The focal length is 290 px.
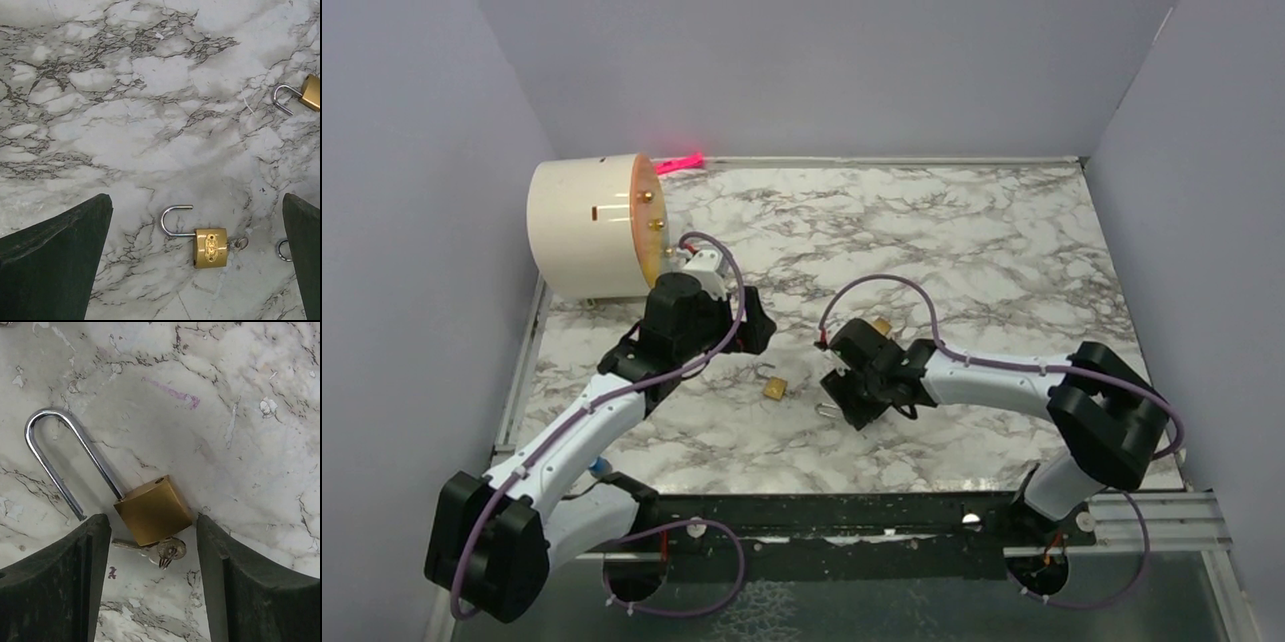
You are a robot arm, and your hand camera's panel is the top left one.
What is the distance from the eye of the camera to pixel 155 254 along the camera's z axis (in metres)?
0.271

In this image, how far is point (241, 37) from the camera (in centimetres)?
32.3

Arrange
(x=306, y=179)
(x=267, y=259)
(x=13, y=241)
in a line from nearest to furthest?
1. (x=13, y=241)
2. (x=267, y=259)
3. (x=306, y=179)

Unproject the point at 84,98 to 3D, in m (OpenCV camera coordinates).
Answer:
(-0.068, -0.056, 0.281)

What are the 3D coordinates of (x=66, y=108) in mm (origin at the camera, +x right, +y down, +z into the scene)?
(-81, -46, 277)

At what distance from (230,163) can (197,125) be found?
5.3 centimetres

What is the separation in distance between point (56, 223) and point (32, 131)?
7.14 inches

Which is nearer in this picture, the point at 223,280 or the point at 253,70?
the point at 223,280

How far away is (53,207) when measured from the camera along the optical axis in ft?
0.861

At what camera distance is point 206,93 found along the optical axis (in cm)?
30.4

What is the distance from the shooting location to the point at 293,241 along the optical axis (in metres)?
0.121

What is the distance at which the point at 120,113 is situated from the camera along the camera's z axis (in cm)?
28.5

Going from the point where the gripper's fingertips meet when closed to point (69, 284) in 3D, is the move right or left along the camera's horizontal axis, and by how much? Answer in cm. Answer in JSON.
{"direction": "left", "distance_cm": 5.1}

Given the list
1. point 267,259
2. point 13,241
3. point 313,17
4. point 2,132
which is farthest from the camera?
point 313,17

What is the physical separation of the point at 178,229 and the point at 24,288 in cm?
20.3

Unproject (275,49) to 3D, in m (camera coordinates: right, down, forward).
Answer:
(0.139, -0.133, 0.330)

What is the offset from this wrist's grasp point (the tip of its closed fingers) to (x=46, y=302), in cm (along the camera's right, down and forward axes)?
(-5.3, 2.3, -5.3)

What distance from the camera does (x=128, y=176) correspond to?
27.7cm

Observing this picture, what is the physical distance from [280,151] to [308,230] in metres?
0.227

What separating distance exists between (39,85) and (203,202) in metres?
0.184

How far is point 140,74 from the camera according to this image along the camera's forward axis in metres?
0.294

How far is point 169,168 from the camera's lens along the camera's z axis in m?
0.285

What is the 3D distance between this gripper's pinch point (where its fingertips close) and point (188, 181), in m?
0.139

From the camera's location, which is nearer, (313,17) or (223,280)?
(223,280)

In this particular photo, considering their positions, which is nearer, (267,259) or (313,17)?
(267,259)

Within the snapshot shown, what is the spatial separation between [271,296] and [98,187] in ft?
0.680

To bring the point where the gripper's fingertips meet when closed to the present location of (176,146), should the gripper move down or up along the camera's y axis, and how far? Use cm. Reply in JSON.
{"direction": "up", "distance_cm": 3.3}
